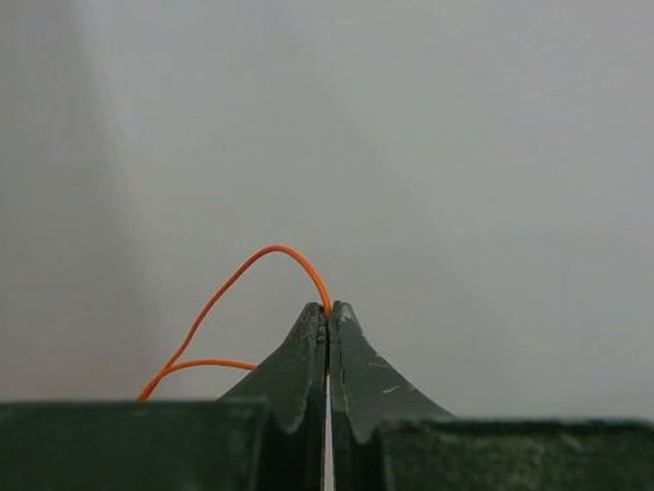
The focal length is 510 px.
> More than 98cm between the camera and the surface at (186, 125)?
(a) No (b) Yes
a
> Distance from the surface at (285, 86) to the surface at (186, 125)?
(a) 4.9cm (b) 10.0cm
b
> Tell me the distance between the camera and the surface at (513, 20).
(a) 39.8cm (b) 20.1cm
a
> For the surface at (218, 73) and the surface at (266, 395), which is farther from the camera?
(a) the surface at (266, 395) (b) the surface at (218, 73)
b
> In this picture, how far from the camera is the surface at (618, 356)?
(a) 381.7cm (b) 192.0cm (c) 96.6cm (d) 48.6cm
d
